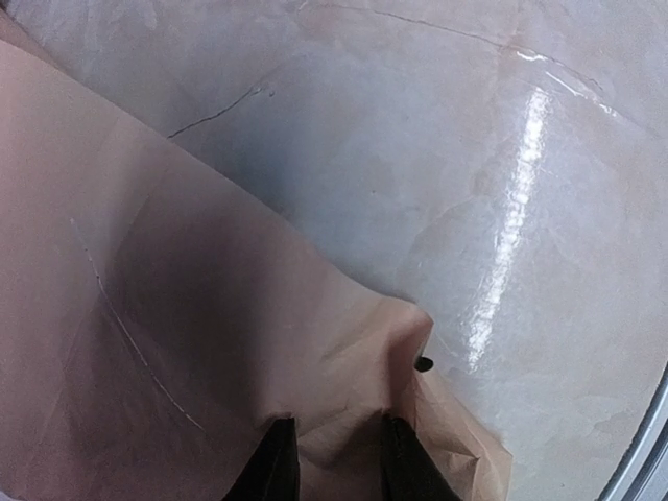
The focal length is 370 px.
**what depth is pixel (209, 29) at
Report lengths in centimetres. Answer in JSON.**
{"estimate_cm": 9.8}

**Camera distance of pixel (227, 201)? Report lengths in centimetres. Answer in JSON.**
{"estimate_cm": 10.0}

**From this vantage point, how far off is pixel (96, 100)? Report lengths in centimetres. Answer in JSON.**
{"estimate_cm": 10.4}

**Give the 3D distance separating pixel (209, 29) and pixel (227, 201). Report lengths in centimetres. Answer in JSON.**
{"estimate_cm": 5.7}

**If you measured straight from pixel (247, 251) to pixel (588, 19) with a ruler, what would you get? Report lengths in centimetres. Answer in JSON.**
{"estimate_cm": 13.1}

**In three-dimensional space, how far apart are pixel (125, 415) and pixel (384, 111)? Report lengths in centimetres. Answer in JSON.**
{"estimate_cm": 13.1}

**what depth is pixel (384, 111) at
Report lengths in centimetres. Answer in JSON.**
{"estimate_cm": 9.3}

